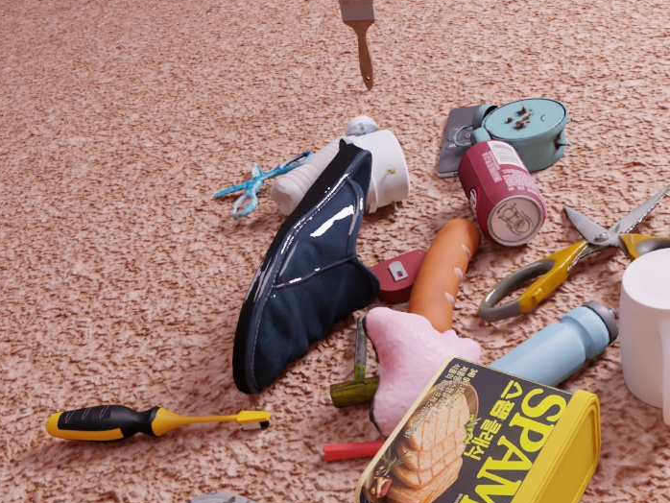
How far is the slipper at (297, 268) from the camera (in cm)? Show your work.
Opposite edges: (371, 175), (232, 368)
Real size across the line of sight: about 20.6 cm
Apparent size = sqrt((371 - 232)^2 + (368 - 175)^2) = 238 px
Focal length: about 880 px
Depth = focal length * real size / apparent size = 880 * 20.6 / 238 = 76.2 cm
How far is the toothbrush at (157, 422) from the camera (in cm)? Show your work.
Opposite edges: (46, 422), (269, 422)
Real size across the line of sight: about 18.2 cm
Apparent size = 269 - 46 = 223 px
Depth = focal length * real size / apparent size = 880 * 18.2 / 223 = 71.8 cm
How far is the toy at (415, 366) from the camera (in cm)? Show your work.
Opposite edges: (387, 307), (387, 435)
Real size across the line of sight: about 9.7 cm
Apparent size = 435 - 307 = 128 px
Depth = focal length * real size / apparent size = 880 * 9.7 / 128 = 66.7 cm
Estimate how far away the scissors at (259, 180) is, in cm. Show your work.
Opposite edges: (230, 215), (309, 151)
Real size across the line of sight: about 11.6 cm
Apparent size = sqrt((309 - 230)^2 + (215 - 151)^2) = 102 px
Depth = focal length * real size / apparent size = 880 * 11.6 / 102 = 100.1 cm
